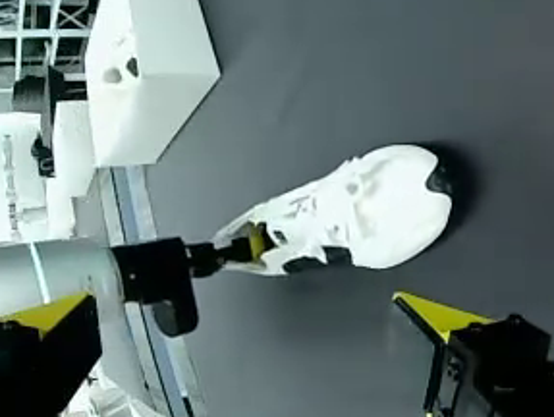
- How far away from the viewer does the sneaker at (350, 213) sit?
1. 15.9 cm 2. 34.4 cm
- 2.
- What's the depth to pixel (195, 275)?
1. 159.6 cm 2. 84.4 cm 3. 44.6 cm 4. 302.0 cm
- 3.
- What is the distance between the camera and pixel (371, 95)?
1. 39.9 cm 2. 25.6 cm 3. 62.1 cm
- 1.
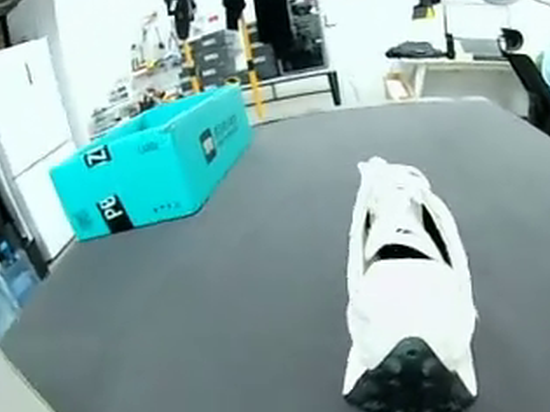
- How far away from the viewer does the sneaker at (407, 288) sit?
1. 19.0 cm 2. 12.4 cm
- 1.
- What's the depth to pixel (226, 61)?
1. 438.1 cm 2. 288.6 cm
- 2.
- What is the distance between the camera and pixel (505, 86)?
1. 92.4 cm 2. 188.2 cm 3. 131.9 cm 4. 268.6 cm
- 4.
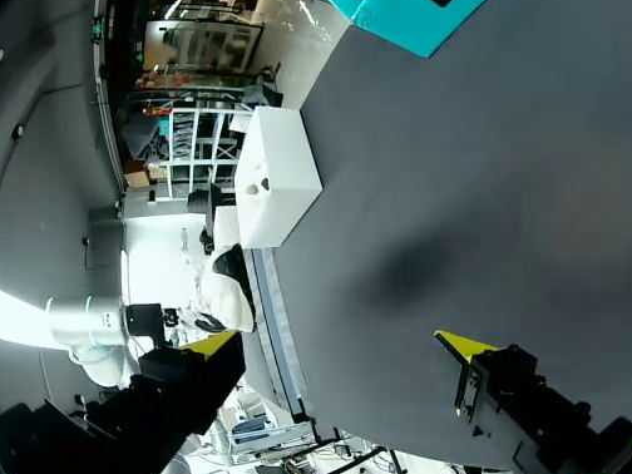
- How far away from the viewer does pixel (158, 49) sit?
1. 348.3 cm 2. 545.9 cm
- 1.
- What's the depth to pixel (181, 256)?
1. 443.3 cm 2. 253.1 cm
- 1.
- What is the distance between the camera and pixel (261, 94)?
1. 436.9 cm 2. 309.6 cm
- 2.
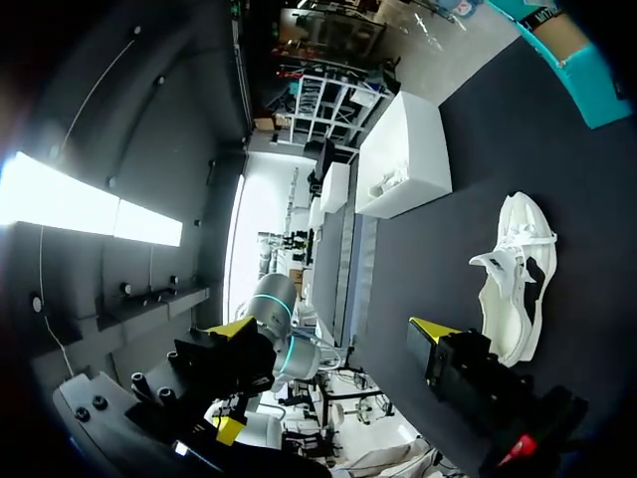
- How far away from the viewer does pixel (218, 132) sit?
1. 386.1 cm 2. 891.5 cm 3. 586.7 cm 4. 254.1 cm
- 1.
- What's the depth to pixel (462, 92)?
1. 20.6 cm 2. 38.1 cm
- 2.
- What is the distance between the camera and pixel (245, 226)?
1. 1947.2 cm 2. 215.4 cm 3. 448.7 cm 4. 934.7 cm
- 3.
